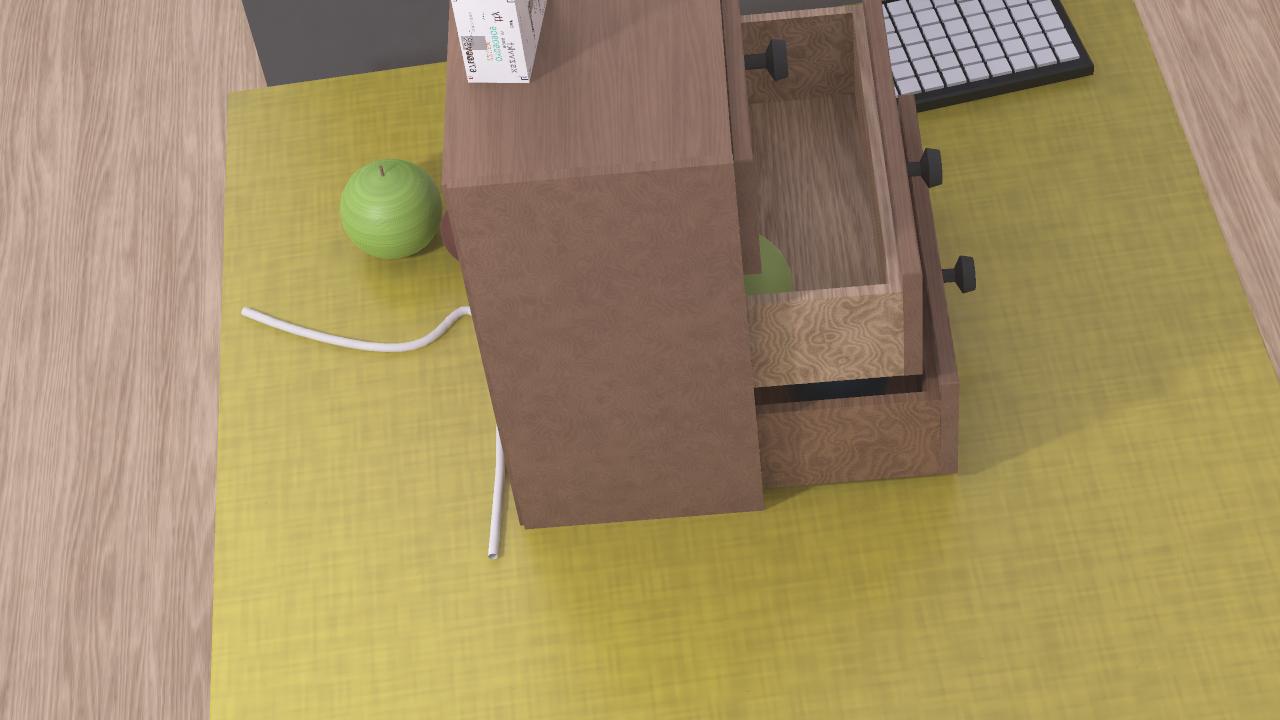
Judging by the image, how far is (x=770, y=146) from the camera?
163.0 cm

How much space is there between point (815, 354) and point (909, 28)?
491mm

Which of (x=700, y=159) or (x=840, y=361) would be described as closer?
(x=700, y=159)

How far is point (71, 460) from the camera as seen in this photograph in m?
2.640

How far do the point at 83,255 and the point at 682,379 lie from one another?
1595 millimetres

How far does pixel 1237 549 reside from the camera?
1.509m

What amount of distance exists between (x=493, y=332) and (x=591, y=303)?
0.068m

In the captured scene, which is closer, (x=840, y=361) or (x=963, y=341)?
(x=840, y=361)

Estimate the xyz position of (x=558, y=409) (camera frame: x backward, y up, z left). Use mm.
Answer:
(-1477, -33, 54)

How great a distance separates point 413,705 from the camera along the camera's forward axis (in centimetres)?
149.1

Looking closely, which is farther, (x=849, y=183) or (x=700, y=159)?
(x=849, y=183)

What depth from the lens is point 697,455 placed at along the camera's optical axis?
4.982ft

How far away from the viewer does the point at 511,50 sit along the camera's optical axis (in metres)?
1.353

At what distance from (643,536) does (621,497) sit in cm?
3.4

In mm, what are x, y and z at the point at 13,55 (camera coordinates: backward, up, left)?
(-3135, 428, 880)

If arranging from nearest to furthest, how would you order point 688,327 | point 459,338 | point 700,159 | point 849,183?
point 700,159 < point 688,327 < point 849,183 < point 459,338

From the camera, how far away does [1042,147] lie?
177.4cm

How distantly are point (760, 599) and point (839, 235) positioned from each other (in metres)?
0.261

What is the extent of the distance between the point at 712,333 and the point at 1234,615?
1.302ft

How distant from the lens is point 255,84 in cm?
304.5

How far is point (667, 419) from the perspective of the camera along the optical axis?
1.488 metres

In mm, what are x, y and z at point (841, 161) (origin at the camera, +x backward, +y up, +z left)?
(-1613, 144, -146)

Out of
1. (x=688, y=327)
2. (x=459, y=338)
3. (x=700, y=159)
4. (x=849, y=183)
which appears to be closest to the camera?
(x=700, y=159)
